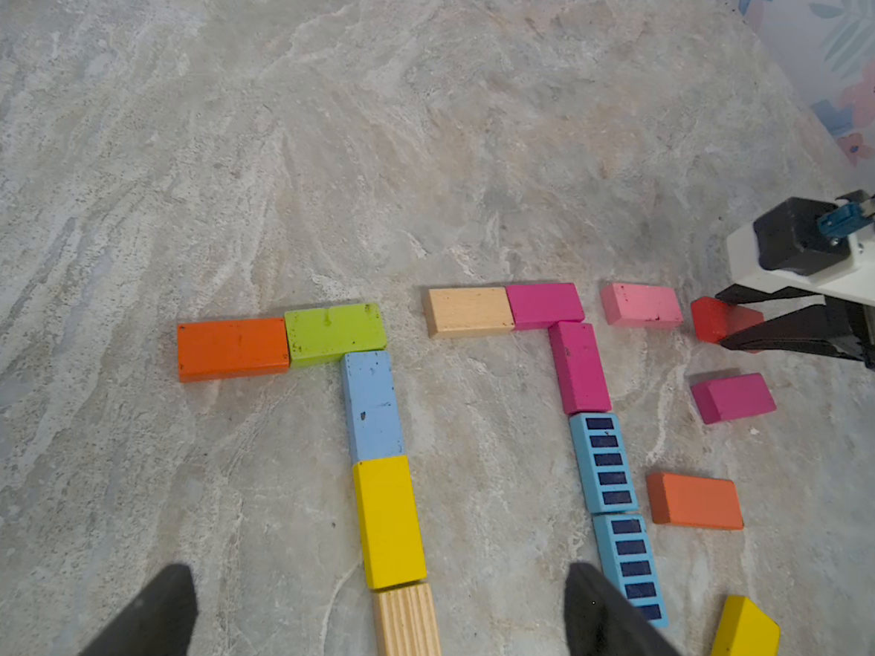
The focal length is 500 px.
- the green block near (330, 333) side relative to gripper (left/right): Left.
- lateral gap from the jaws to the magenta block near (573, 336): 0.136 m to the right.
- in-hand camera vertical offset from the gripper's centerline to the yellow block near (746, 639): 0.219 m down.
- left/right shift for the yellow block near (746, 639): 0.220 m to the right.
